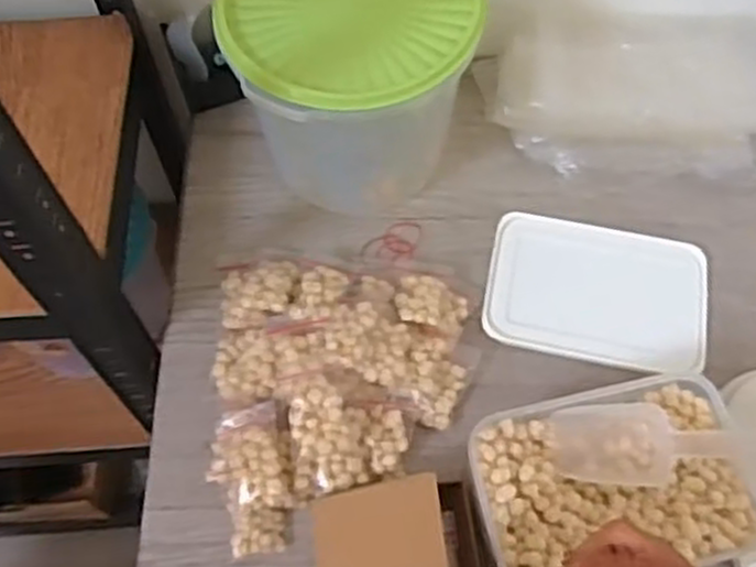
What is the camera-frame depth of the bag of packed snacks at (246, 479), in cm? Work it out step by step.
Opposite edges: (238, 410), (265, 554)
Actual span across the line of sight ≈ 11.1 cm
Span in the image = √((265 - 238)² + (554 - 410)²) = 147 px
Focal length ≈ 850 px
Depth = focal length × actual span / span in the image = 850 × 11.1 / 147 = 64.2 cm
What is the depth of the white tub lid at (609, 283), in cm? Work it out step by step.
Opposite edges: (487, 275), (709, 316)
Actual span across the line of sight ≈ 19.9 cm
Span in the image = √((709 - 487)² + (316 - 275)²) = 226 px
Depth = focal length × actual span / span in the image = 850 × 19.9 / 226 = 74.8 cm
